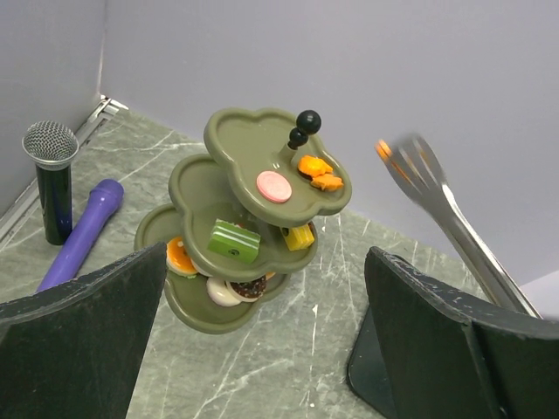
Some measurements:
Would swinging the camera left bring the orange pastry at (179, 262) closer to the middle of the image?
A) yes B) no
A
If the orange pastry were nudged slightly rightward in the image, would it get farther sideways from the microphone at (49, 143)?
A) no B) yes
B
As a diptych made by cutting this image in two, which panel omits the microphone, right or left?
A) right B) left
A
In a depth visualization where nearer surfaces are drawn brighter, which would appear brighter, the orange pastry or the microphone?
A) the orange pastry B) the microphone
B
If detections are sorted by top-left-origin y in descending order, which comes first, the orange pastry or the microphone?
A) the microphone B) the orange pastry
B
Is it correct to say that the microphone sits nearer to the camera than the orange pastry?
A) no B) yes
B
